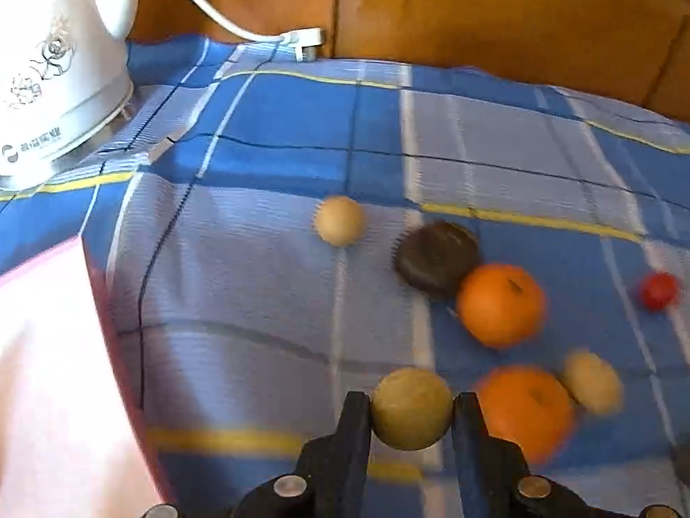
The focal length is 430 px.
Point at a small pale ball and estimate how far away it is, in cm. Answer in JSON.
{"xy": [410, 402], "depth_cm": 10.6}
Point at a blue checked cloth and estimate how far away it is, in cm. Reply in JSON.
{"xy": [248, 327], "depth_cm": 16.8}
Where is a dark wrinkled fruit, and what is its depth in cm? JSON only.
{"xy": [437, 255], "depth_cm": 20.5}
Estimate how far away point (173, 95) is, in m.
0.300
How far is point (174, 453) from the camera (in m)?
0.132
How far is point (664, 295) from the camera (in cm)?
22.7
